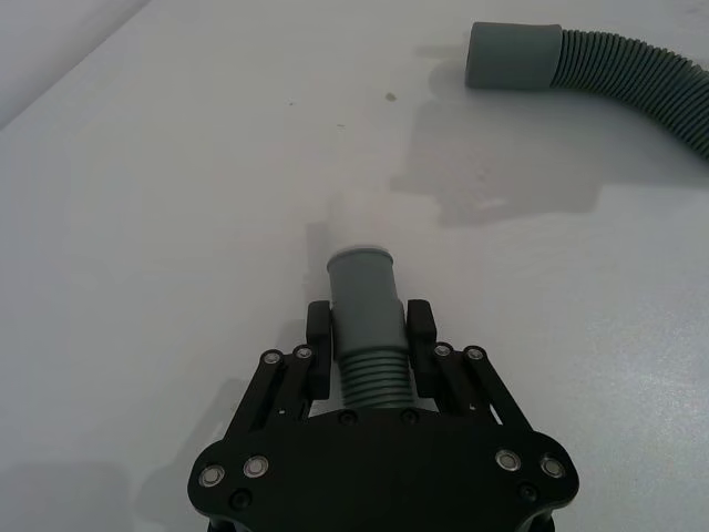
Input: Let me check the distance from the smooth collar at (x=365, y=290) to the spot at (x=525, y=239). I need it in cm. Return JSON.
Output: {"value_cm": 7.1}
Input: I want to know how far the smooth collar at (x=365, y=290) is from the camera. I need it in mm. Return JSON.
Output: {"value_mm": 154}
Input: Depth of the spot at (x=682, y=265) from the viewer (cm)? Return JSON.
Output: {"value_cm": 17.7}
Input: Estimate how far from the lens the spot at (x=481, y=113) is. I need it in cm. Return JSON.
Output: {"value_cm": 20.8}
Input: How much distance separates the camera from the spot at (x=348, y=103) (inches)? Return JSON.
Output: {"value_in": 7.9}
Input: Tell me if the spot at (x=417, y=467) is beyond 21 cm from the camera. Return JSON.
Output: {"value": false}
